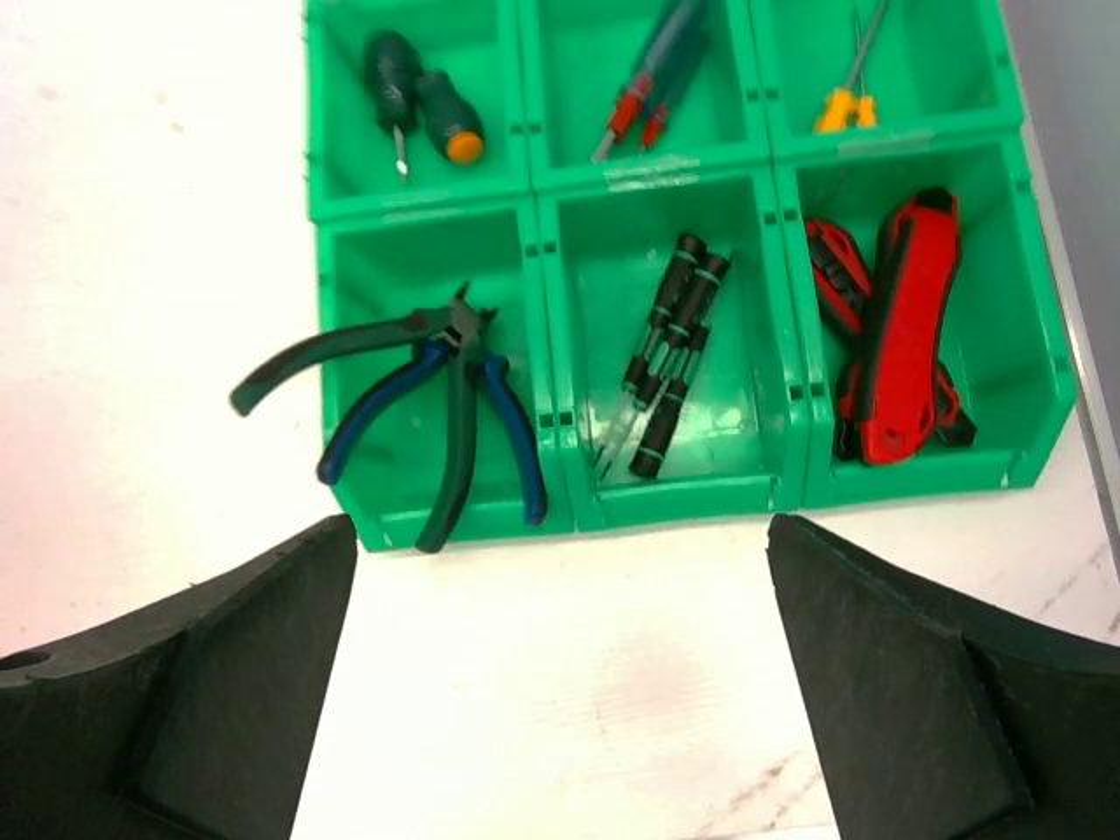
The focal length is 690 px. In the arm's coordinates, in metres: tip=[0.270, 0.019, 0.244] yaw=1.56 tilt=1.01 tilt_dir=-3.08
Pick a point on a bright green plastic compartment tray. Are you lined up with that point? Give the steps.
Bright green plastic compartment tray: pixel (1005, 349)
Spot straight below the gripper: (617, 535)
Gap right in the image ≈ 0.201 m
Gap up in the image ≈ 0.091 m
Image right, in the arm's axes = (cos(yaw), sin(yaw)) = (cos(1.56), sin(1.56)) = (0.011, 1.000)
Image up, in the arm's axes = (-sin(yaw), cos(yaw)) = (-1.000, 0.011)
Move = gap right × image right + gap up × image up = 0.201 × (0.011, 1.000) + 0.091 × (-1.000, 0.011) = (-0.089, 0.202) m
Target = tip + move = (0.270, 0.019) + (-0.089, 0.202) = (0.181, 0.221) m
Distance to move = √((-0.089)² + 0.202²) = 0.221 m
Lined up (within 0.02 m)? 0.221 ≥ 0.02, so no
